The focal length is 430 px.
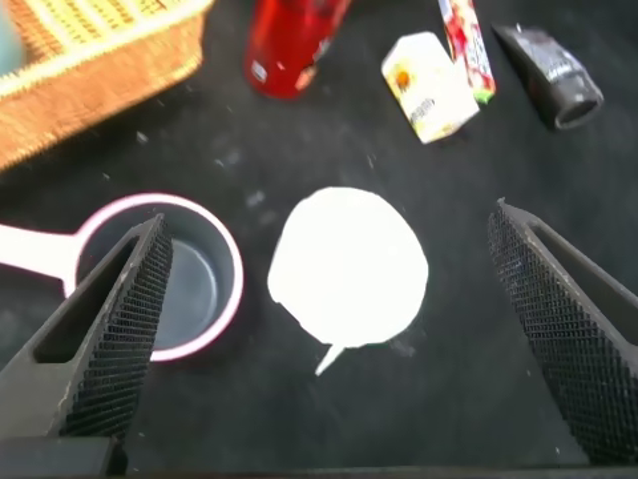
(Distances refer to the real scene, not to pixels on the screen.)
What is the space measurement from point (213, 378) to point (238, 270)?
0.247ft

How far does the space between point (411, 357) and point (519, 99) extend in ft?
0.991

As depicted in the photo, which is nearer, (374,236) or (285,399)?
(285,399)

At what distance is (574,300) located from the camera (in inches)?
3.40

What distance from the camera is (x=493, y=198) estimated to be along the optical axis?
392 millimetres

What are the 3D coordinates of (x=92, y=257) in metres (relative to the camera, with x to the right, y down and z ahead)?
(-0.123, 0.010, 0.225)

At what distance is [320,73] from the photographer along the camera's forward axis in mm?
368

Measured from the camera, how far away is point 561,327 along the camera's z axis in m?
0.091

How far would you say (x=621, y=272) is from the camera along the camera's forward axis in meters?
0.417

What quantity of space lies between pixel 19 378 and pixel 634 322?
111 millimetres

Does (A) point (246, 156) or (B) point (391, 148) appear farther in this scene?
(B) point (391, 148)

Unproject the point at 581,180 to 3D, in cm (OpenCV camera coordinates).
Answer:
(26.2, -5.9, 44.1)

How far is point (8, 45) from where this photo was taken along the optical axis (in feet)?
0.739

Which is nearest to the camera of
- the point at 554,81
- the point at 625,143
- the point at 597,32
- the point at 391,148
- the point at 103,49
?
the point at 103,49

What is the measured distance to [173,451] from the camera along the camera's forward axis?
0.237 metres

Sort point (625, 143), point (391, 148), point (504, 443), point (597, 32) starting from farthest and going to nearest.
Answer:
1. point (597, 32)
2. point (625, 143)
3. point (391, 148)
4. point (504, 443)

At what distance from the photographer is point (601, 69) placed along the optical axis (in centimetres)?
51.8

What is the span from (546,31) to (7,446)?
61.0cm

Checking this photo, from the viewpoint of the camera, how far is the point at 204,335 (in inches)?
8.53

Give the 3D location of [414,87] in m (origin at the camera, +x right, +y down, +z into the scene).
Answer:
(0.080, -0.129, 0.367)

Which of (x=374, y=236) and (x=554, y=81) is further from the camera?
(x=554, y=81)

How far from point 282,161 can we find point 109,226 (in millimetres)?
143

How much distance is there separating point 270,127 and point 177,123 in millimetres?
70
